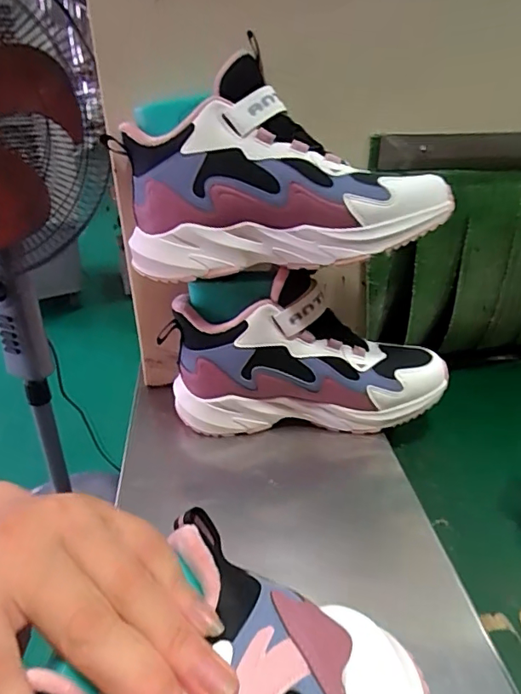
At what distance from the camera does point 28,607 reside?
16.7 centimetres

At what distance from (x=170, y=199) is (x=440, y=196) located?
0.201 metres

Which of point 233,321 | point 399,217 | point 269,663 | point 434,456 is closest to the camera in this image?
point 269,663

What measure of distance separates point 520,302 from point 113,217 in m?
2.259

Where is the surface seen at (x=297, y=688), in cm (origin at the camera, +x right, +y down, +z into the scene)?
(1.4, 12.7, 18.8)

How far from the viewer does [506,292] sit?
1.740 feet

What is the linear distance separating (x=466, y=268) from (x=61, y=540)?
457 mm

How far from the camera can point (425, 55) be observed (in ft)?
1.010

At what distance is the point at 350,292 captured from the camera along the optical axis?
522mm

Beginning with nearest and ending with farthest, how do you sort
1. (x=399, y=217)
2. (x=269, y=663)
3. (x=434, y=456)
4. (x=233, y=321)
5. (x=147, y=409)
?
(x=269, y=663) < (x=399, y=217) < (x=233, y=321) < (x=434, y=456) < (x=147, y=409)

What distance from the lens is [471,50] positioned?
0.302 m

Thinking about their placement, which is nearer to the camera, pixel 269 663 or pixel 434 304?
pixel 269 663

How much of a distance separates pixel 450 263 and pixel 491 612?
12.32 inches

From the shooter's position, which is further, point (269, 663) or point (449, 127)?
point (449, 127)

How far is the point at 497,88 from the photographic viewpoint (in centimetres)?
37.3

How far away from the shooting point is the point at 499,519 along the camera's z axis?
0.415 meters

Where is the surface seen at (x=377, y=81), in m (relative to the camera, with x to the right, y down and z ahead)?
(0.081, -0.184, 0.350)

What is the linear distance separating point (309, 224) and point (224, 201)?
0.214 feet

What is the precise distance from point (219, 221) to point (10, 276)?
0.680 m

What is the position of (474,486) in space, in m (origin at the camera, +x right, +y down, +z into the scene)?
(0.187, 0.121, 0.441)

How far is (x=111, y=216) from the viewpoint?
8.083 ft

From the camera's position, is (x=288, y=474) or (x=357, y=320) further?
(x=357, y=320)

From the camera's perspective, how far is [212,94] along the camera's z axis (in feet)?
1.205
